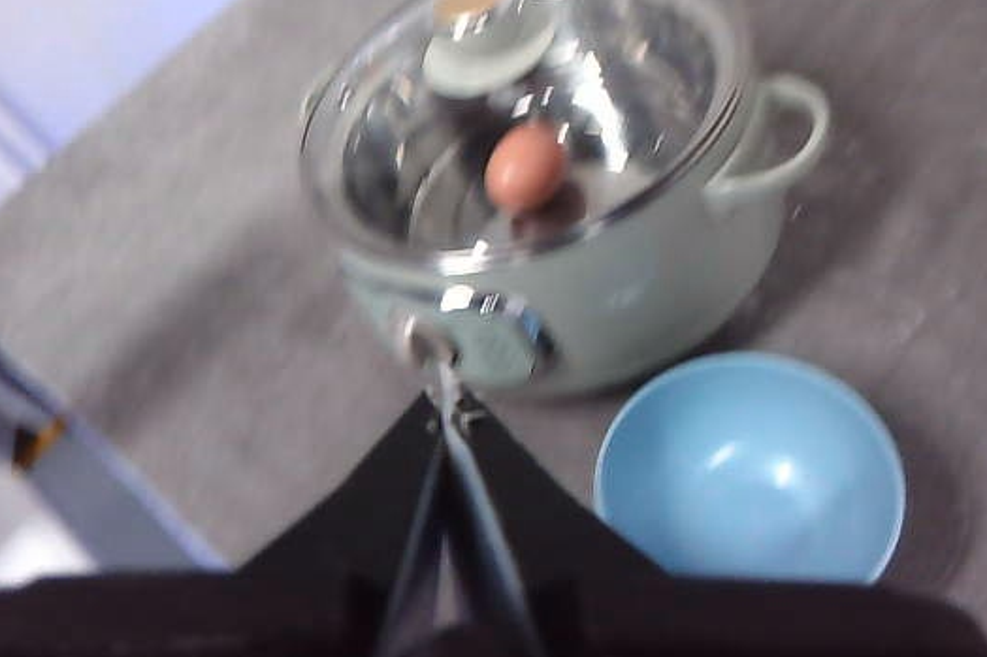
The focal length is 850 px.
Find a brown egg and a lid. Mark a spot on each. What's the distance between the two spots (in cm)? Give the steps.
Brown egg: pixel (528, 164), depth ~ 47.2 cm
Lid: pixel (607, 46), depth ~ 49.5 cm
Offset across the image ~ 8.6 cm
Depth offset = 49.5 - 47.2 = 2.3 cm
Straight-line distance = sqrt(offset across the image**2 + depth offset**2) = sqrt(8.6**2 + 2.3**2) = 8.9 cm
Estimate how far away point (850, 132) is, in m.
0.512
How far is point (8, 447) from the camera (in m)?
1.689
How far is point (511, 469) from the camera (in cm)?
10.1
